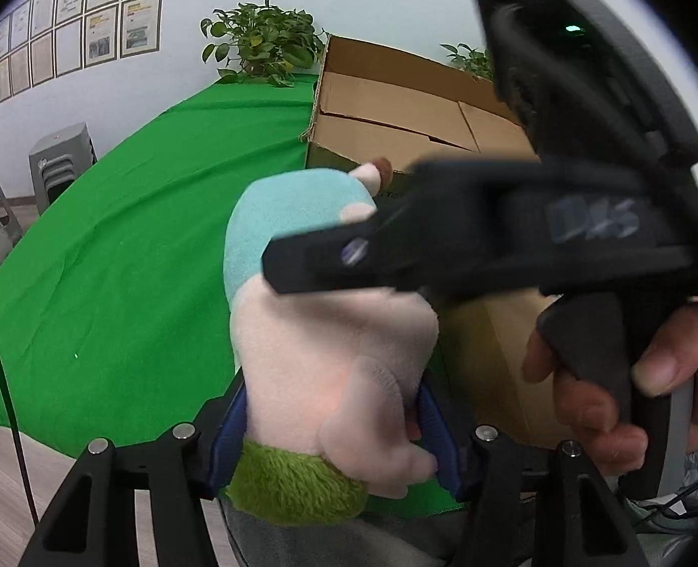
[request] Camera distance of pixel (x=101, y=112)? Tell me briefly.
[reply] I'd estimate 101.0 cm.
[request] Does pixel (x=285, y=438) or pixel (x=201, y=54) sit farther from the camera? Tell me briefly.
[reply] Pixel (x=201, y=54), by depth.
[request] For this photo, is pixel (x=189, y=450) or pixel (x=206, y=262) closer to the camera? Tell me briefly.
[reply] It's pixel (x=189, y=450).
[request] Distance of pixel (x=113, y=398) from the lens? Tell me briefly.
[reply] Maybe 12.9 cm.
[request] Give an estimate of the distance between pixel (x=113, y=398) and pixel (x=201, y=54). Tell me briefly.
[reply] Best guess: 139.2 cm.
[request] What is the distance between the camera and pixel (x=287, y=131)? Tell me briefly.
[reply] Roughly 42.7 cm.
